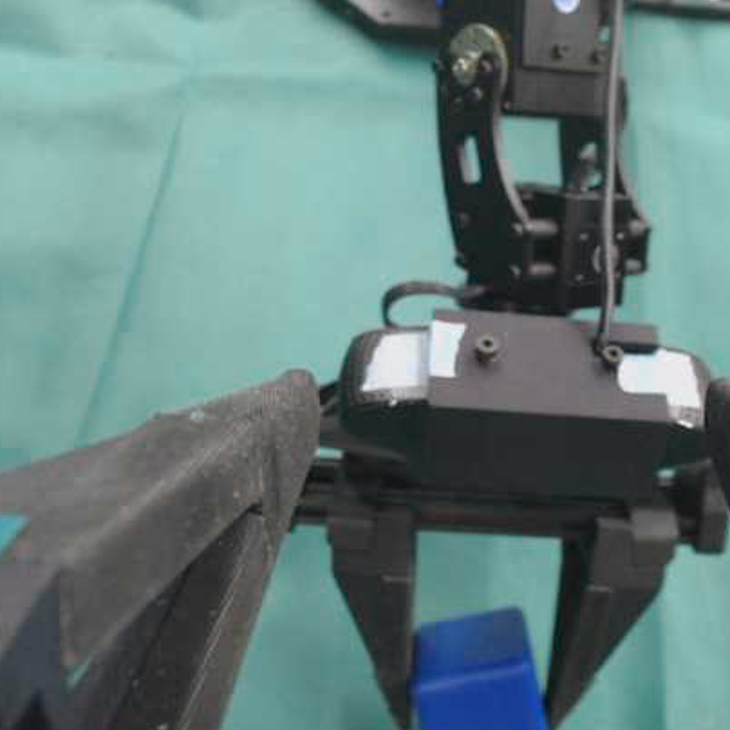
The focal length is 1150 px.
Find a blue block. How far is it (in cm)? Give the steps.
Position in the image: (476, 682)
Edge pixels: (413, 698), (533, 673)
Apparent size = √((533 - 413)² + (698 - 673)²) = 123 px
Actual size ≈ 3.4 cm
Depth = focal length · actual size / apparent size = 1150 · 3.4 / 123 = 31.8 cm
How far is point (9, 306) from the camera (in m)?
0.506
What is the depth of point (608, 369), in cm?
26.4
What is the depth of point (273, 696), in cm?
41.4
